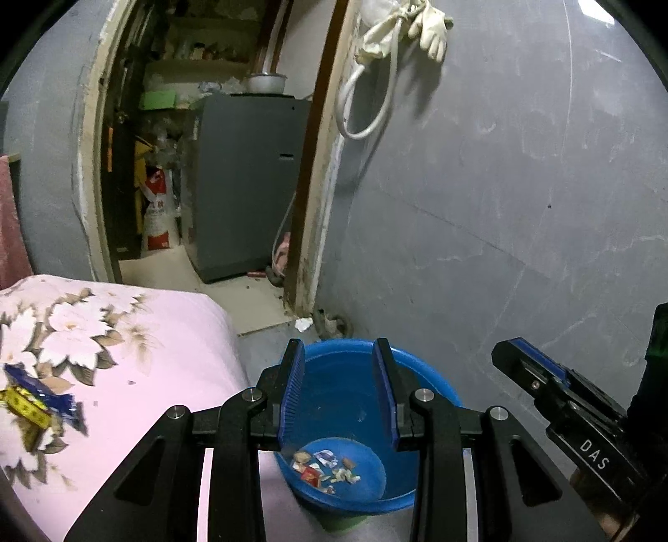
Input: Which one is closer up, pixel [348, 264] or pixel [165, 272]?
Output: Pixel [348, 264]
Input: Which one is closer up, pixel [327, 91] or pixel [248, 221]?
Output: Pixel [327, 91]
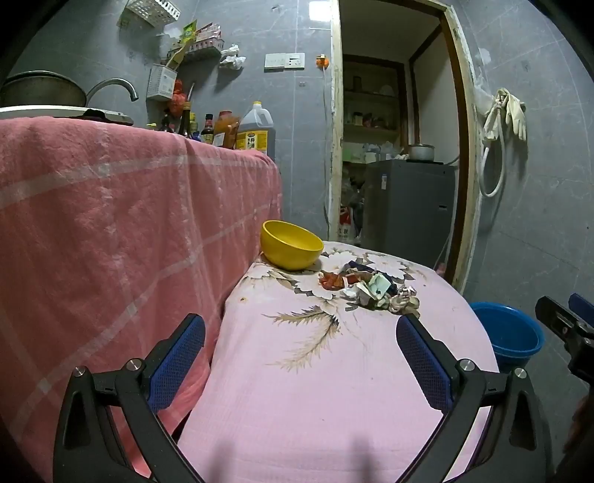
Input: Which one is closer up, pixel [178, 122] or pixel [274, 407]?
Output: Pixel [274, 407]
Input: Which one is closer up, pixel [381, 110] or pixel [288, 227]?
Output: Pixel [288, 227]
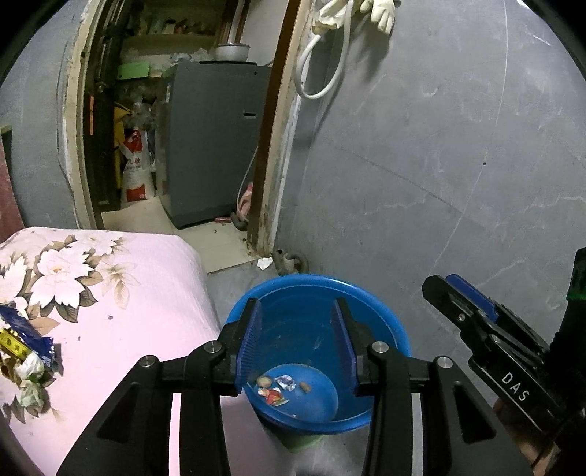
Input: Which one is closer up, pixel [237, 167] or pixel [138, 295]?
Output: Pixel [138, 295]
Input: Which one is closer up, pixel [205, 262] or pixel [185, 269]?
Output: Pixel [185, 269]
